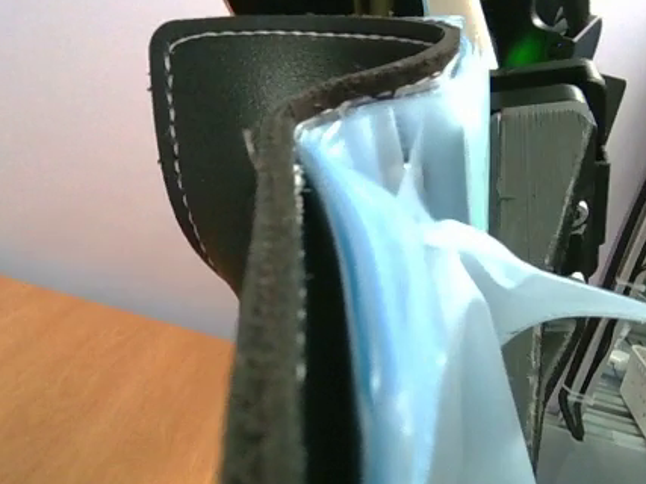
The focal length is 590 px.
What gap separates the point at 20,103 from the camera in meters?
0.82

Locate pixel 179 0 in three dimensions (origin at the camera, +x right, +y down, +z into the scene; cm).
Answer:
(-18.0, -30.2, 74.9)

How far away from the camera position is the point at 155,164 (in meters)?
0.81

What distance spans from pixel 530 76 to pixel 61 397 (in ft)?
2.10

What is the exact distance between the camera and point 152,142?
80.7 centimetres

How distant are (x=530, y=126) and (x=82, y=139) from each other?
0.80 metres

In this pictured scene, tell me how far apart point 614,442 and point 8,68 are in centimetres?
97.5

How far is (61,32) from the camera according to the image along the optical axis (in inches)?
30.85

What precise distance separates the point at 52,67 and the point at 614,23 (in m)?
0.71

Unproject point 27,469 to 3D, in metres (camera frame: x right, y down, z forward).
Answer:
(-0.271, 0.210, 0.549)

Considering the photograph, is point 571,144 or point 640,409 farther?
point 640,409

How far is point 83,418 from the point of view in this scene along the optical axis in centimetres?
62.9

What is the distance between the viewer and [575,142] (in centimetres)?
12.1

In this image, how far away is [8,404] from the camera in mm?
623

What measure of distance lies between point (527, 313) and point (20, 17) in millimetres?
864

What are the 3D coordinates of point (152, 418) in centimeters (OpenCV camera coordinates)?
(-18.7, 19.3, 65.2)

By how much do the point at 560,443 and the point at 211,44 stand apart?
2.666ft

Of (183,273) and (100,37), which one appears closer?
(100,37)

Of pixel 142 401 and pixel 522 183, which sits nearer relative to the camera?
pixel 522 183

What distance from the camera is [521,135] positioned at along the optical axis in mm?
124

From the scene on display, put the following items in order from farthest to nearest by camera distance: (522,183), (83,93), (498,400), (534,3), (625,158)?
1. (83,93)
2. (625,158)
3. (534,3)
4. (522,183)
5. (498,400)

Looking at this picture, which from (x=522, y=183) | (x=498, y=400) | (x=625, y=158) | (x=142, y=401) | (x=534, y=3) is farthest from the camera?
(x=625, y=158)

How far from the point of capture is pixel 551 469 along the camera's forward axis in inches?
28.27
